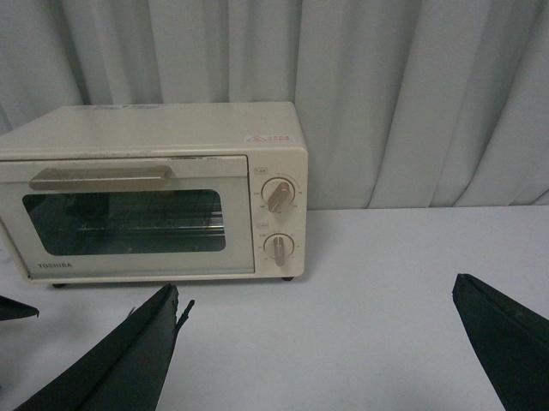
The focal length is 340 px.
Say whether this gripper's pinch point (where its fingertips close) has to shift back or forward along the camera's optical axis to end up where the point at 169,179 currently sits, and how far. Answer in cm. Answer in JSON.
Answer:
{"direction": "forward", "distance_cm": 26.2}

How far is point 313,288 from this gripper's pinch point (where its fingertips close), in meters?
0.381

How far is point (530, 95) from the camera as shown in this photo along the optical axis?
1.619 ft

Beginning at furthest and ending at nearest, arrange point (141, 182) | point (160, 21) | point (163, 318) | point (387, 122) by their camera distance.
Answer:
point (387, 122), point (160, 21), point (141, 182), point (163, 318)

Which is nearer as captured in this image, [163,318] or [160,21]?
[163,318]

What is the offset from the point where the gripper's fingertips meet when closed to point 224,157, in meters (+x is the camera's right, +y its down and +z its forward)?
(-0.061, -0.076, 0.255)

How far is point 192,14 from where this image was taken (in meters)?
0.449

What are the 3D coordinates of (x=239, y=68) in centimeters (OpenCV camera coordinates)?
(-5.1, -20.5, 49.1)

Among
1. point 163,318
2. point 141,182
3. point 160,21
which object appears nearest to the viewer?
point 163,318

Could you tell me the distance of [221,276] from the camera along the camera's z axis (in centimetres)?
43.5

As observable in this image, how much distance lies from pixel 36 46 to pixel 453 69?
575 millimetres

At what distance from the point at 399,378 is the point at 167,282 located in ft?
1.024

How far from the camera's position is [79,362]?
6.9 cm

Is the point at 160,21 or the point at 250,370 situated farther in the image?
the point at 160,21

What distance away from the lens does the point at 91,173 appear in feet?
1.136

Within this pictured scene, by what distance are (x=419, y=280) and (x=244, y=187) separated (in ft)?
0.949

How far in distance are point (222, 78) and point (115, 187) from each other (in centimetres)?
25.6

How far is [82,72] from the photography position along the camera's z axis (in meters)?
0.520

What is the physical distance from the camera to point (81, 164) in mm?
352

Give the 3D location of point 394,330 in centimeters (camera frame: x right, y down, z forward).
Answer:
(14.3, 14.5, 40.7)

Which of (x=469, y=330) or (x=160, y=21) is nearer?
(x=469, y=330)

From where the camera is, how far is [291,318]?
423mm

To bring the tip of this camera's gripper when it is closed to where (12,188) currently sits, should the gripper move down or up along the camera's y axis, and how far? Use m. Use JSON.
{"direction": "up", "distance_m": 0.045}

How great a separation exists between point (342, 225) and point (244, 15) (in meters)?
0.360

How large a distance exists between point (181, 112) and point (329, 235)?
0.303 meters

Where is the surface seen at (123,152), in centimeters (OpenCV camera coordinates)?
(-15.6, -5.9, 35.0)

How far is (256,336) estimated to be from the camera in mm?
399
